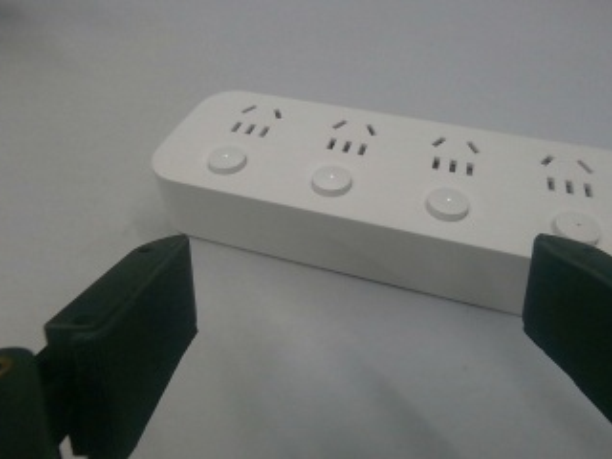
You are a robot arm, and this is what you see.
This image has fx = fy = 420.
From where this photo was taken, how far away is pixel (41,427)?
4.8 centimeters
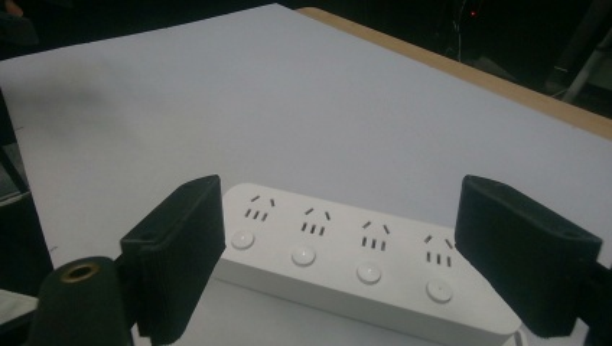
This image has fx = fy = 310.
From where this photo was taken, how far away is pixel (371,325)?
19.8 centimeters
